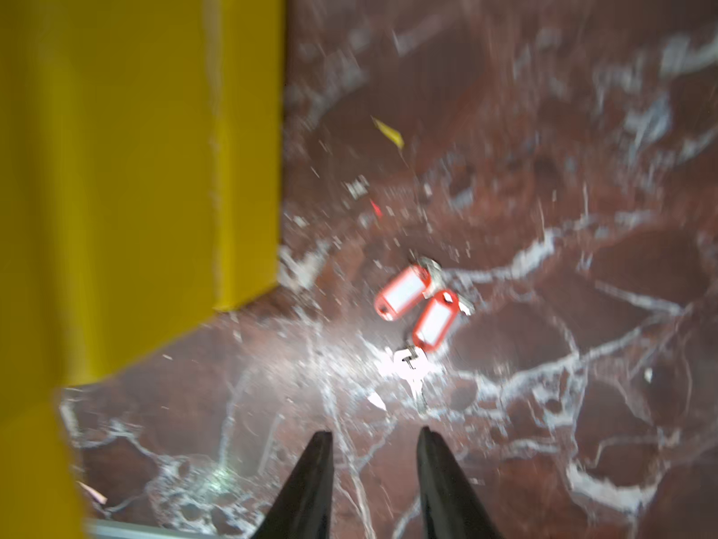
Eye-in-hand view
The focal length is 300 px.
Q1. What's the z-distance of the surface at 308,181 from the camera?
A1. It's 9 inches away.

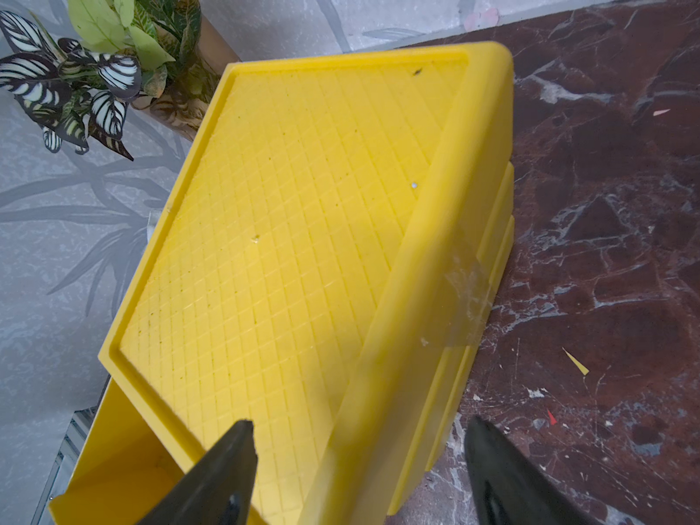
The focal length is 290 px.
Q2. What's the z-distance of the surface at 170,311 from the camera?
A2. It's 7 inches away.

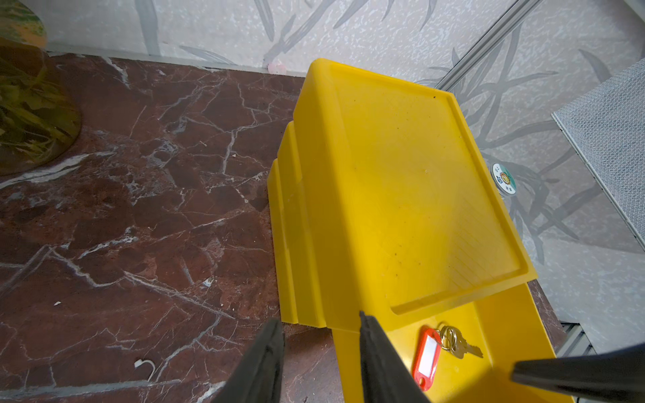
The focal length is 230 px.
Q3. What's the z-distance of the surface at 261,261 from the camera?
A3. It's 13 inches away.

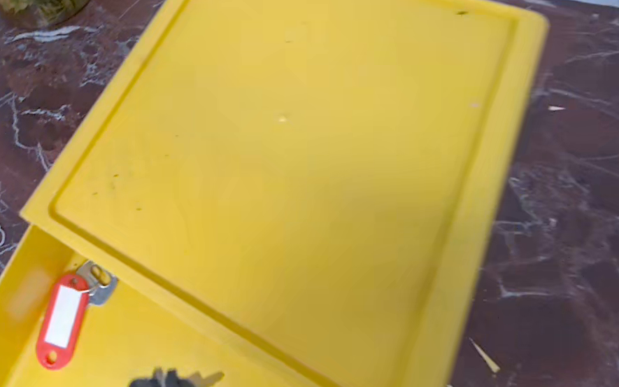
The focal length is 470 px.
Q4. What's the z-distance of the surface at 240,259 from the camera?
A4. It's 8 inches away.

